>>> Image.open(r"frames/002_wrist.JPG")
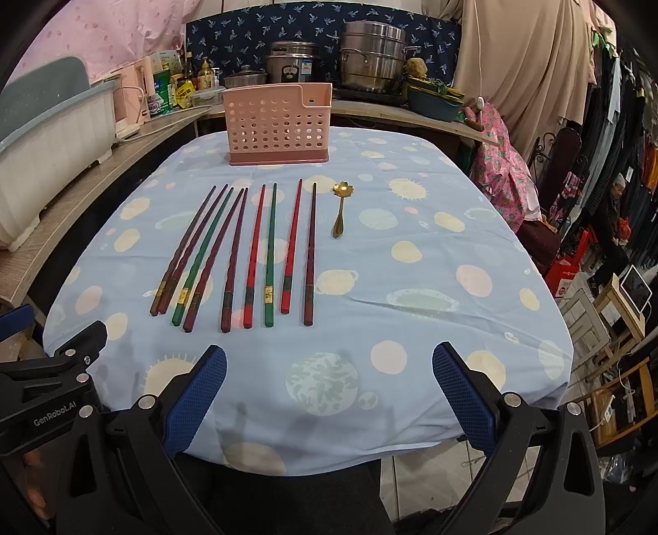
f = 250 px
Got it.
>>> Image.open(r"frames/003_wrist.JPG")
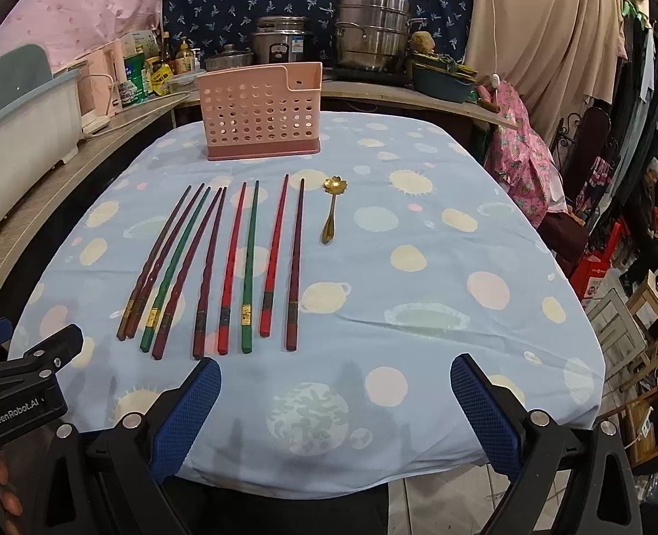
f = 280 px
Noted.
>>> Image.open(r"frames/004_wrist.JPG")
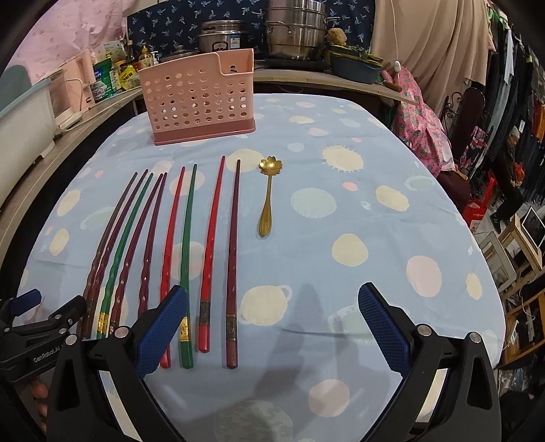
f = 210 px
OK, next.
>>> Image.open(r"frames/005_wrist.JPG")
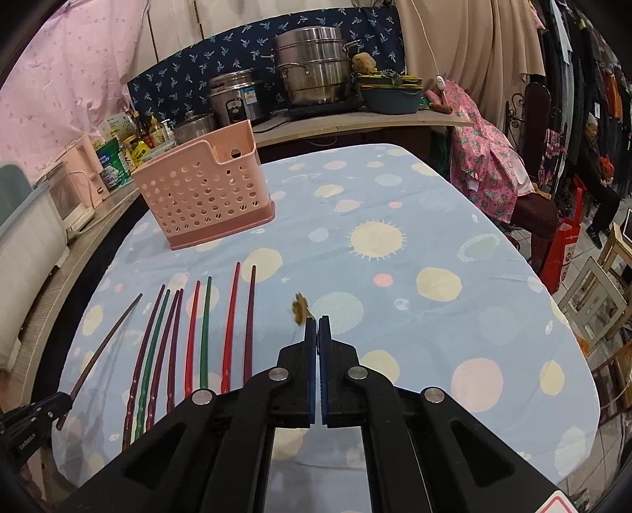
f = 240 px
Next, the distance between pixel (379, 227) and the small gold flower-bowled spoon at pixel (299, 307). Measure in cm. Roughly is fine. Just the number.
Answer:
14
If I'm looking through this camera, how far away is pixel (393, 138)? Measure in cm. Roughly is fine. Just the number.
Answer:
76
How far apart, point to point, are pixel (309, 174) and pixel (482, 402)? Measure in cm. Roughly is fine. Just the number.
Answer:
45
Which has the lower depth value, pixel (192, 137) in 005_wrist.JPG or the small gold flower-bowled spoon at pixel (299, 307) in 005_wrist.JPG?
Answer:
small gold flower-bowled spoon at pixel (299, 307) in 005_wrist.JPG
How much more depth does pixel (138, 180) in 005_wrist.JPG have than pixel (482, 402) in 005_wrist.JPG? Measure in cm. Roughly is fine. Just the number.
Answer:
13
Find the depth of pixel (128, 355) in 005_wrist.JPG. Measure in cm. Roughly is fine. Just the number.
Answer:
22
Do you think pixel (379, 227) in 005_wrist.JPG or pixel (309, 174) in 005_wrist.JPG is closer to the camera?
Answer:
pixel (379, 227) in 005_wrist.JPG
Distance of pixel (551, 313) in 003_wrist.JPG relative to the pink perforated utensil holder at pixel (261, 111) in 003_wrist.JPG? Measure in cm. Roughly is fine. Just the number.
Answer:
45
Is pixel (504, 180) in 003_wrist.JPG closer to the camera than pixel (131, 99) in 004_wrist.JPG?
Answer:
Nope
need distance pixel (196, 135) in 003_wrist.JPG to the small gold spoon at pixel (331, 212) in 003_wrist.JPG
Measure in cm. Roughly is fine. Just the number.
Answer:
42
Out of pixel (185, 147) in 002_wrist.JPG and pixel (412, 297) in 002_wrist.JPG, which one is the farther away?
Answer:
pixel (185, 147) in 002_wrist.JPG
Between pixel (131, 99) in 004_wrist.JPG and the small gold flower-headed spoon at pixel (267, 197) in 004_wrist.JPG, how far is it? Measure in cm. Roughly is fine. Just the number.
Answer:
61
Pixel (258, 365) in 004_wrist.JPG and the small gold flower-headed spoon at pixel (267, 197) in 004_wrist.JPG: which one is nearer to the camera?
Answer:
pixel (258, 365) in 004_wrist.JPG
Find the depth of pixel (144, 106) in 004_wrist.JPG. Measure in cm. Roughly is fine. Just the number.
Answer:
62
